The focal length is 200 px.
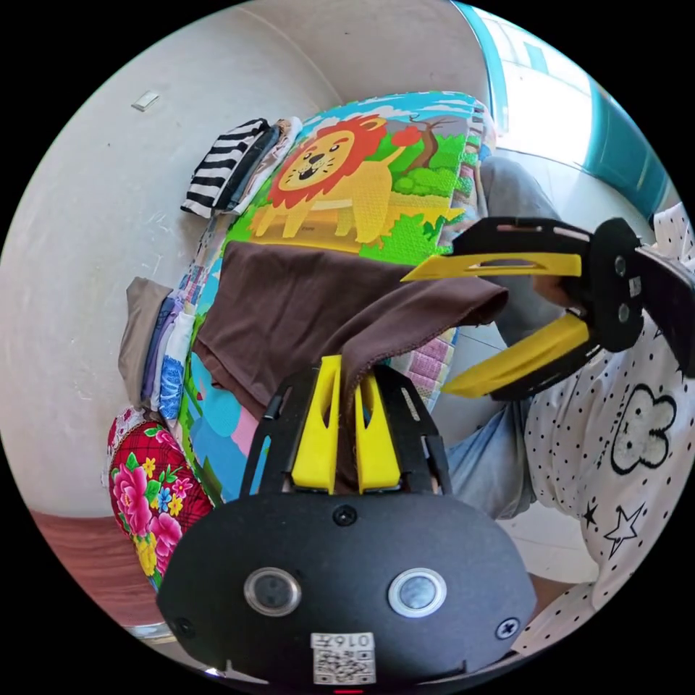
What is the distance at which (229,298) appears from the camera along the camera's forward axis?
20.45 inches

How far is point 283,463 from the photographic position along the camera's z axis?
0.06 metres

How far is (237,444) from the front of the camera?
1.538 feet

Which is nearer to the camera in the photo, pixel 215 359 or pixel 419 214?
pixel 419 214

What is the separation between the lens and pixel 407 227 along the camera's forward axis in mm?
327

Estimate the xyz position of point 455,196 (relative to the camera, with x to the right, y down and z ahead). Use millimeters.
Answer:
(202, -305, 295)

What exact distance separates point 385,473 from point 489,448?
0.47 metres

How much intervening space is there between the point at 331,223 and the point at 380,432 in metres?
0.47

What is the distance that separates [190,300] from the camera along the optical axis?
780mm

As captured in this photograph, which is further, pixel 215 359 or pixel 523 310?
pixel 215 359

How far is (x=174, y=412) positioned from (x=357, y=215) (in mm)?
970

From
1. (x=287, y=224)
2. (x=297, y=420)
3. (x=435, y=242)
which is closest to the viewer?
(x=297, y=420)

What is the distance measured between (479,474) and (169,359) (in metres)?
1.06

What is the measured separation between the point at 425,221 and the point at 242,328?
48.4 cm

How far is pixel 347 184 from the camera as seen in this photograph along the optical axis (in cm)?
40.2

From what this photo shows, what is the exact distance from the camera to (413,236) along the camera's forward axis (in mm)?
321

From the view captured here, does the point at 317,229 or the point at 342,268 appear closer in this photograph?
the point at 342,268

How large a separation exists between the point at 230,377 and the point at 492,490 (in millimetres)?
703

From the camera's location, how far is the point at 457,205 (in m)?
0.30

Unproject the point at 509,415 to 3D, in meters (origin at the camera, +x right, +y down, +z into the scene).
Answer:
(0.415, 0.162, 0.422)

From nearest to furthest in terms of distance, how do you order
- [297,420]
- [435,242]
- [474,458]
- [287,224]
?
[297,420], [435,242], [474,458], [287,224]

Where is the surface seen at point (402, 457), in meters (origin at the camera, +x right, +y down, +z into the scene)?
(0.018, 0.037, 0.066)

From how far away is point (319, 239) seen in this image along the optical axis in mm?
414
